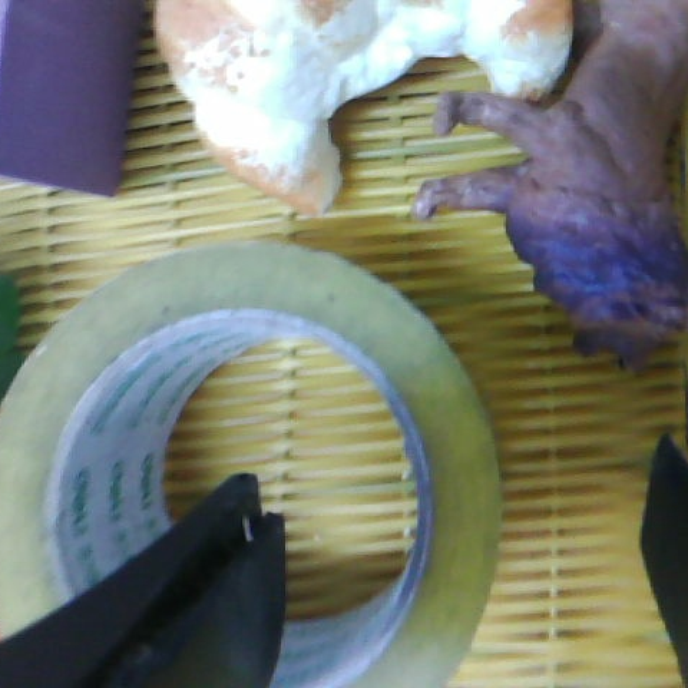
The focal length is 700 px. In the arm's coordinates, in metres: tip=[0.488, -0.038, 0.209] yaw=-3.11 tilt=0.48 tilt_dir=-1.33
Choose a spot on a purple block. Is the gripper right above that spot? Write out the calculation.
Purple block: pixel (62, 53)
Where the gripper would land: (476, 498)
Gap right in the image ≈ -0.092 m
Gap up in the image ≈ 0.102 m
Image right, in the arm's axes = (cos(yaw), sin(yaw)) = (cos(-3.11), sin(-3.11)) = (-1.000, -0.032)
Image up, in the arm's axes = (-sin(yaw), cos(yaw)) = (0.032, -1.000)
Move = gap right × image right + gap up × image up = -0.092 × (-1.000, -0.032) + 0.102 × (0.032, -1.000) = (0.095, -0.099) m
Target = tip + move = (0.488, -0.038) + (0.095, -0.099) = (0.583, -0.137) m
Length of the move = √(0.095² + (-0.099)²) = 0.137 m
Lined up (within 0.02 m)? 0.137 ≥ 0.02, so no
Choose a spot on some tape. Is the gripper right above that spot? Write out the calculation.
Tape: pixel (93, 404)
Where the gripper would land: (476, 498)
Gap right in the image ≈ -0.081 m
Gap up in the image ≈ 0.021 m
Image right, in the arm's axes = (cos(yaw), sin(yaw)) = (cos(-3.11), sin(-3.11)) = (-1.000, -0.032)
Image up, in the arm's axes = (-sin(yaw), cos(yaw)) = (0.032, -1.000)
Move = gap right × image right + gap up × image up = -0.081 × (-1.000, -0.032) + 0.021 × (0.032, -1.000) = (0.082, -0.018) m
Target = tip + move = (0.488, -0.038) + (0.082, -0.018) = (0.570, -0.056) m
Length of the move = √(0.082² + (-0.018)²) = 0.084 m
Lined up (within 0.02 m)? 0.084 ≥ 0.02, so no
